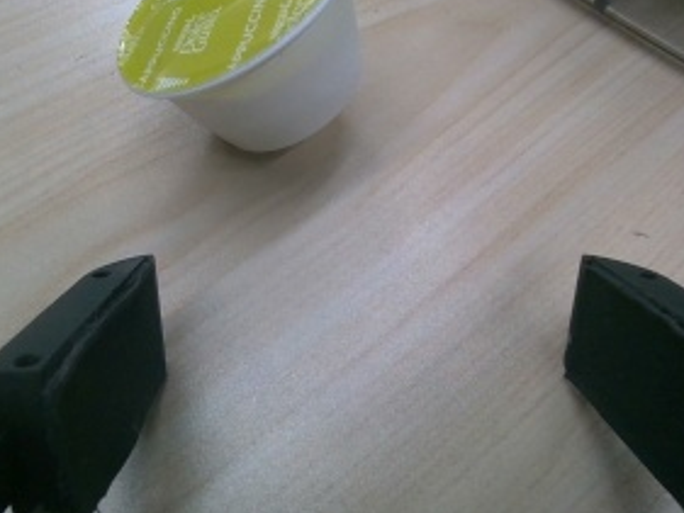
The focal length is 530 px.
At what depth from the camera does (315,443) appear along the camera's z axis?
0.318 ft

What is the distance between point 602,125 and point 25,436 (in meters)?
0.140

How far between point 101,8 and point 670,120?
0.160 metres

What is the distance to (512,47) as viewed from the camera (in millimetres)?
150

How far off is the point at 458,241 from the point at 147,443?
0.249 ft

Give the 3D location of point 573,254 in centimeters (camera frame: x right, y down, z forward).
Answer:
(5.1, -0.1, 11.9)

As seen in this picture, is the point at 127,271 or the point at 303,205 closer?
the point at 127,271

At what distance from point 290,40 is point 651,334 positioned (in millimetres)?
71

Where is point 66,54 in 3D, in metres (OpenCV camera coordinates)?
(-0.077, -0.056, 0.142)

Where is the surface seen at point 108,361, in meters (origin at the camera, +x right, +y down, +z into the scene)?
(-0.032, 0.014, 0.071)

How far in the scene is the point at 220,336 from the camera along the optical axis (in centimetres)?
10.6

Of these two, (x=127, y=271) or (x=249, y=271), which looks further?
(x=249, y=271)

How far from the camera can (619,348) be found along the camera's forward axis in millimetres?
80

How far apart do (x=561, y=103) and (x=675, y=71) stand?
36 mm

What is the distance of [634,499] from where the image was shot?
0.313 ft

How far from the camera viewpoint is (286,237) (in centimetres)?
11.7

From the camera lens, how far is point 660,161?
5.22 inches

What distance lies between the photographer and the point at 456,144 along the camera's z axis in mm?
132

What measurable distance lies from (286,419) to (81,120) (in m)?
0.092

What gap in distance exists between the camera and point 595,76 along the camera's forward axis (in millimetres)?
146

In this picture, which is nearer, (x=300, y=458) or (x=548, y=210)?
(x=300, y=458)
